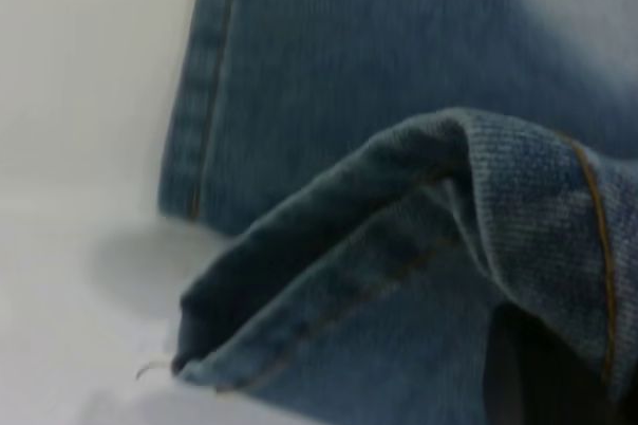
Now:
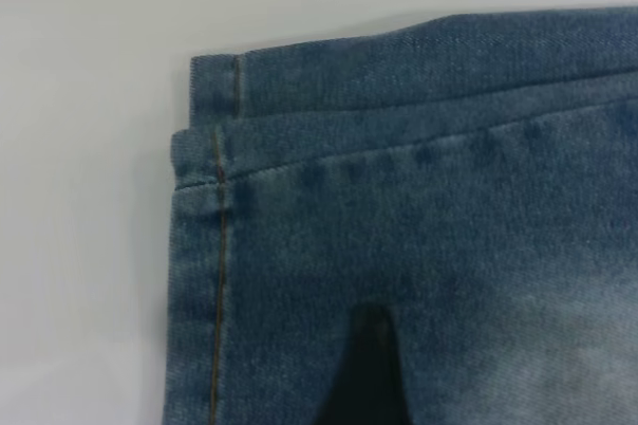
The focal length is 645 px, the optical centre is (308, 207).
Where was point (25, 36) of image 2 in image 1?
out of view
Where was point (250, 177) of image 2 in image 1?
out of view
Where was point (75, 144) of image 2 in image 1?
out of view
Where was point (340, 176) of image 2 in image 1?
out of view
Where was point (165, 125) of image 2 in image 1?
out of view
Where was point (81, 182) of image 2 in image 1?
out of view
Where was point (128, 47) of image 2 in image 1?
out of view
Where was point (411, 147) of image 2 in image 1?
out of view
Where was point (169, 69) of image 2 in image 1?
out of view
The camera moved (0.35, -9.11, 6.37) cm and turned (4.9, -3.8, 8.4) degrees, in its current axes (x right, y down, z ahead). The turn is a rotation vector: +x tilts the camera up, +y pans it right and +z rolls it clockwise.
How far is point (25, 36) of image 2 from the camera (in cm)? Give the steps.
Same point in image 1: out of view, so can't triangulate
Depth ~ 22.6 cm
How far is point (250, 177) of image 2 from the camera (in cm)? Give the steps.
Same point in image 1: out of view, so can't triangulate
Depth ~ 20.2 cm
